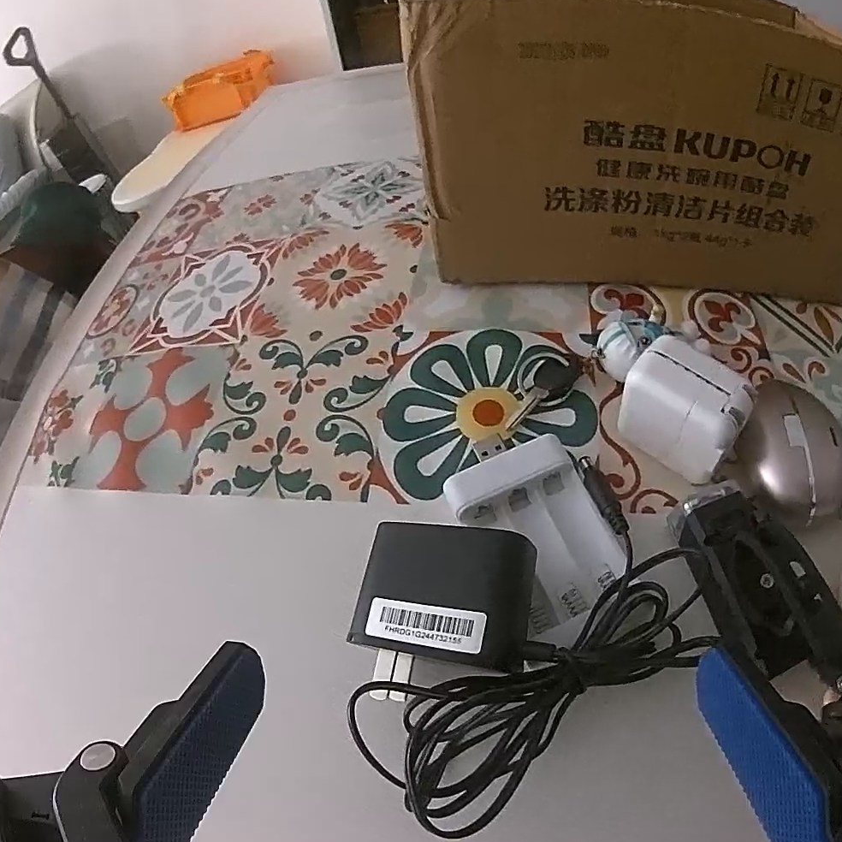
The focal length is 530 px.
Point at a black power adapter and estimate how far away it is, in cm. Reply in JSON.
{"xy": [445, 593], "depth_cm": 15.1}
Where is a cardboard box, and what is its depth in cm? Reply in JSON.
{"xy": [645, 129], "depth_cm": 16.6}
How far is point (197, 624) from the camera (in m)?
0.187
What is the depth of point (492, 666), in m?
0.142
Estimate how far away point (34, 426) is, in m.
0.248
